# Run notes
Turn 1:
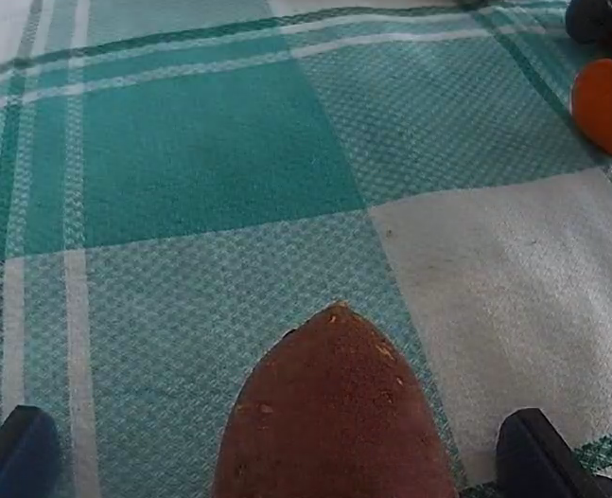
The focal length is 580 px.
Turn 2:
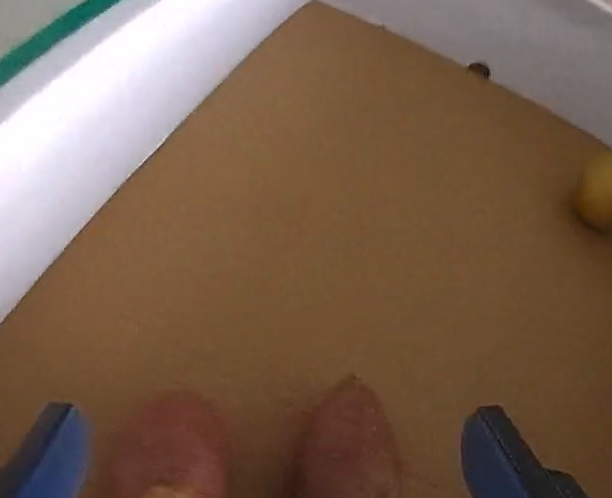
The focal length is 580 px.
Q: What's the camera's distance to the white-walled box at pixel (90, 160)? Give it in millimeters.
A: 219 mm.
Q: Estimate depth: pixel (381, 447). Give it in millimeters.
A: 197 mm.
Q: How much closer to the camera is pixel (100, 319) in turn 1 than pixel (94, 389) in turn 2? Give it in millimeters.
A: 80 mm.
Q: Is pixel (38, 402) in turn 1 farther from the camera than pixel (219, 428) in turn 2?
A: No.
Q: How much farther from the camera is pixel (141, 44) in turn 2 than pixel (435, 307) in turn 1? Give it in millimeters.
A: 77 mm.
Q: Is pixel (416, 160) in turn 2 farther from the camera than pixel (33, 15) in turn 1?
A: Yes.
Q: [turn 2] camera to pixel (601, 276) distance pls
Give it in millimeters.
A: 319 mm.
